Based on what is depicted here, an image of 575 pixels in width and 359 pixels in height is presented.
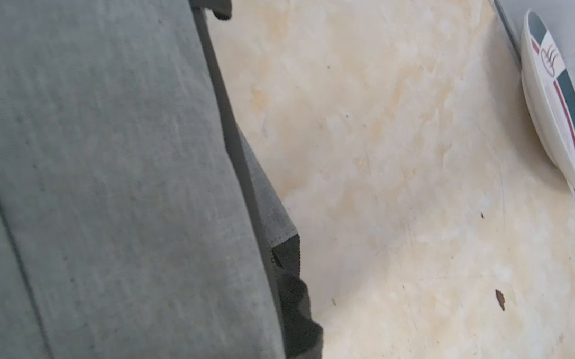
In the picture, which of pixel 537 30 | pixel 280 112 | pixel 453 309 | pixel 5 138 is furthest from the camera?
pixel 537 30

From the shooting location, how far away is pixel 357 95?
0.243 metres

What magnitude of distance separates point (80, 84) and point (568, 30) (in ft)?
1.506

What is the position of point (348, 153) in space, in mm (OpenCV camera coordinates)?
(37, -14, 229)

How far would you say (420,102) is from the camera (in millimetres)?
275

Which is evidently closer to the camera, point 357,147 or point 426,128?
point 357,147

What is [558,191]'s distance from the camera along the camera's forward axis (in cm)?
35.3

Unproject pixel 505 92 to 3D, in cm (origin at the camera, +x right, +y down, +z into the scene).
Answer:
(19.0, -6.8, 33.7)

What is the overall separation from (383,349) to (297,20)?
7.66 inches

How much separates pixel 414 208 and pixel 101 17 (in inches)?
8.48

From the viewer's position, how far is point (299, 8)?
232mm

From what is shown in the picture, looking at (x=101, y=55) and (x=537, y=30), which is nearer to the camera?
(x=101, y=55)

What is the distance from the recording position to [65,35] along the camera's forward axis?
0.088 meters

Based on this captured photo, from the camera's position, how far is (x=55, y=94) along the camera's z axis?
85 millimetres

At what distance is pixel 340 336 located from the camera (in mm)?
198

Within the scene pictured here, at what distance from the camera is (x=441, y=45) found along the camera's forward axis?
0.990ft

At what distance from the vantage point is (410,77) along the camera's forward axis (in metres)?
0.274

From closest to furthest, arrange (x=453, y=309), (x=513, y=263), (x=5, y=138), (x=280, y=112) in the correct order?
(x=5, y=138) < (x=280, y=112) < (x=453, y=309) < (x=513, y=263)

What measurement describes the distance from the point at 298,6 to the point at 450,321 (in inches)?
8.67

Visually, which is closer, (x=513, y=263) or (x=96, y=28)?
(x=96, y=28)

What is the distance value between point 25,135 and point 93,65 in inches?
0.90

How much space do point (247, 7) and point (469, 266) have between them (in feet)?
0.741

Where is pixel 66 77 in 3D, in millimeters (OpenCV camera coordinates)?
(-54, -23, 86)
